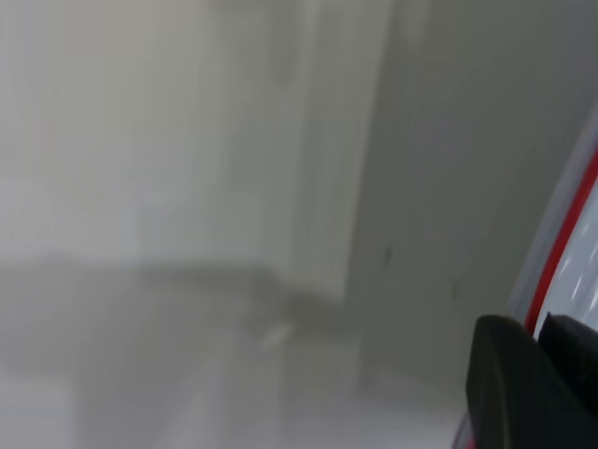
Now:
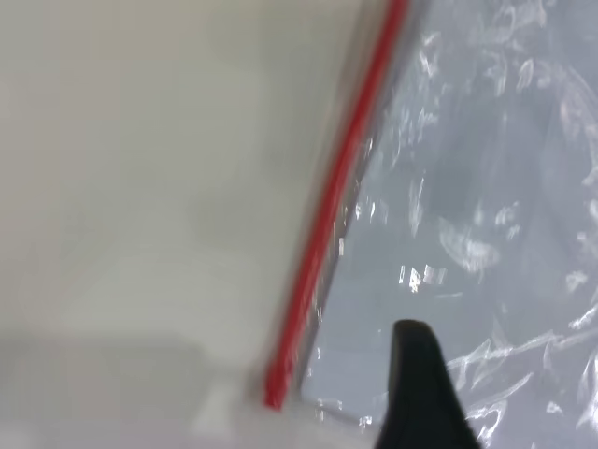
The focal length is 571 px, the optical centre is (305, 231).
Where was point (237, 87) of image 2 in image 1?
out of view
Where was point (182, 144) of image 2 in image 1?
out of view
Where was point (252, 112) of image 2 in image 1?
out of view
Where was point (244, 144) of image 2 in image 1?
out of view
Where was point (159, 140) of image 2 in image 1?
out of view
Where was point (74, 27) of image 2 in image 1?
out of view
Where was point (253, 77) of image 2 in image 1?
out of view
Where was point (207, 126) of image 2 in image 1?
out of view
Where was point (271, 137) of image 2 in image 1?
out of view
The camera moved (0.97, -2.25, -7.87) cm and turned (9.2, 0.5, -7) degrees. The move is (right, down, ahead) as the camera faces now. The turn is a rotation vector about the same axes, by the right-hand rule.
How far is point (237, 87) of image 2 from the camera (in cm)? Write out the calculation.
In image 1: out of view, so can't triangulate
Depth by eye ≈ 30.6 cm
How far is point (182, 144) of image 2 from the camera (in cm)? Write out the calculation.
In image 1: out of view, so can't triangulate
Depth by eye ≈ 28.9 cm
